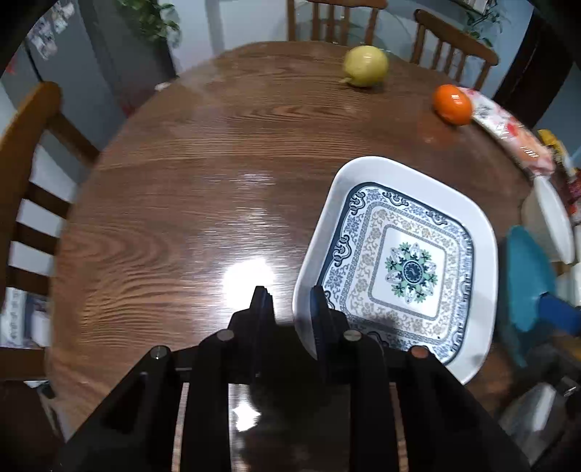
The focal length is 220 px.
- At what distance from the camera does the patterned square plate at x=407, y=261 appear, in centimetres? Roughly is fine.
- 14 cm
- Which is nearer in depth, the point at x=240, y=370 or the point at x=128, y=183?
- the point at x=240, y=370
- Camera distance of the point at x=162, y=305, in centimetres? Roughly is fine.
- 13 cm
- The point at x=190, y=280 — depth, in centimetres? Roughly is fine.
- 14 cm
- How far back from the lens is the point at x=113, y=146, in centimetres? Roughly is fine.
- 19 cm
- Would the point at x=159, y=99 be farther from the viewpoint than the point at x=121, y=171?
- yes
